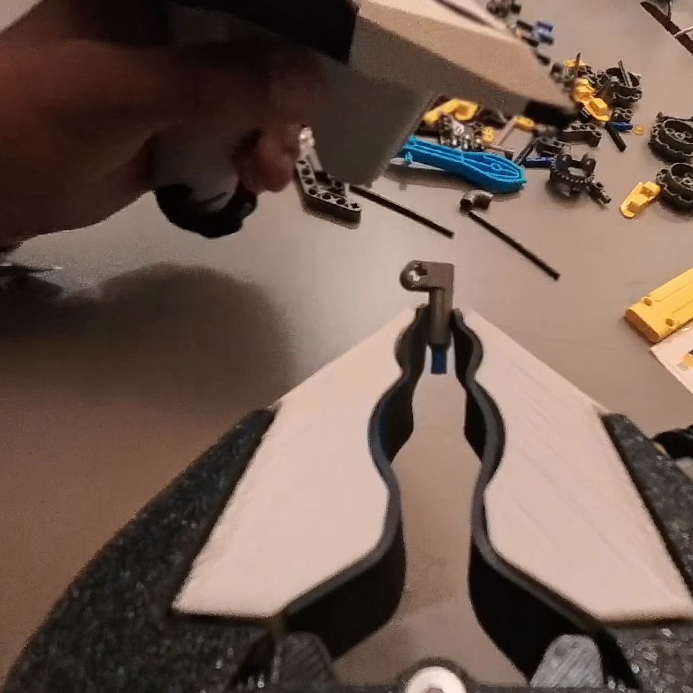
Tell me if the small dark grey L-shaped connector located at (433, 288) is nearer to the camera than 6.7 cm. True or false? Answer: false
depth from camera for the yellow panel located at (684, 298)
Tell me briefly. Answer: I'd say 26.4 cm.
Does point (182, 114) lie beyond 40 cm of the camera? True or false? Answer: false
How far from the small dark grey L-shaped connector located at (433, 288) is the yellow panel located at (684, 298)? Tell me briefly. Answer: Roughly 19.9 cm.
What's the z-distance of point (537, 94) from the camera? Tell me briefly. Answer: That's 14.4 cm.
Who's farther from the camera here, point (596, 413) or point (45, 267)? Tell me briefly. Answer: The more distant is point (45, 267).
